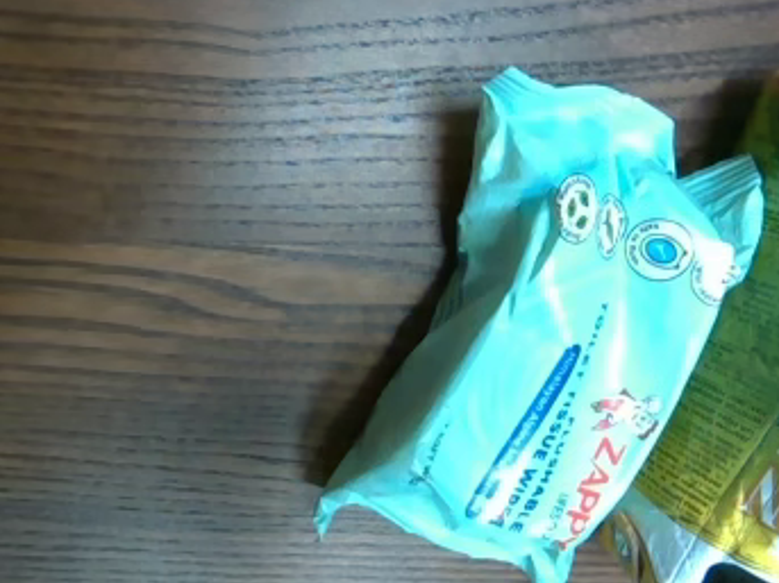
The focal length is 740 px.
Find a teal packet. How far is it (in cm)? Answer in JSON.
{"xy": [607, 248], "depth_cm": 15.9}
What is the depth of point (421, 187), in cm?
18.6
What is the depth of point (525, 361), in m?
0.167
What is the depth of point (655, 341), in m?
0.168
